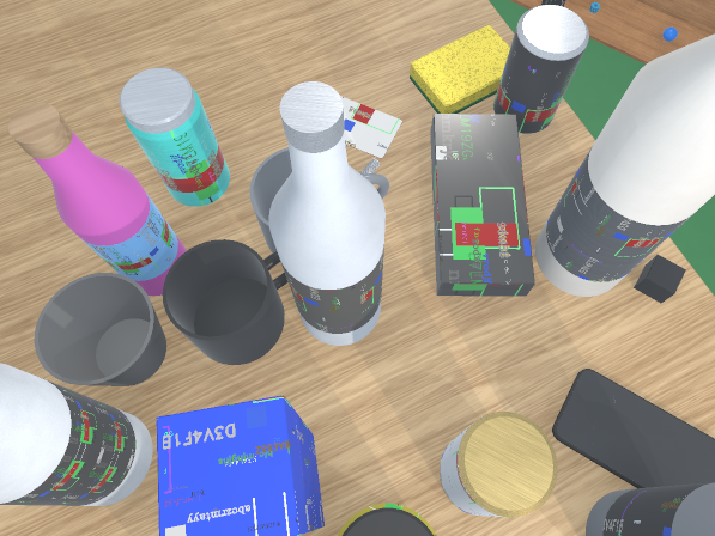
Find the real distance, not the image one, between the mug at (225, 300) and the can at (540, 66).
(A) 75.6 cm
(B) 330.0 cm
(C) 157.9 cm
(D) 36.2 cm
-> (D) 36.2 cm
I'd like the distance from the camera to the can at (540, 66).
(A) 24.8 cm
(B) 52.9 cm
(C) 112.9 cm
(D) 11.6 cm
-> (B) 52.9 cm
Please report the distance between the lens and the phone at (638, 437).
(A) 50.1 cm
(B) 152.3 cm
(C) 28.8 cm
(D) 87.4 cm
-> (A) 50.1 cm
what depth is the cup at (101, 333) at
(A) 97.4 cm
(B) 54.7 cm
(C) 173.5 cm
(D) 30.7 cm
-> (B) 54.7 cm
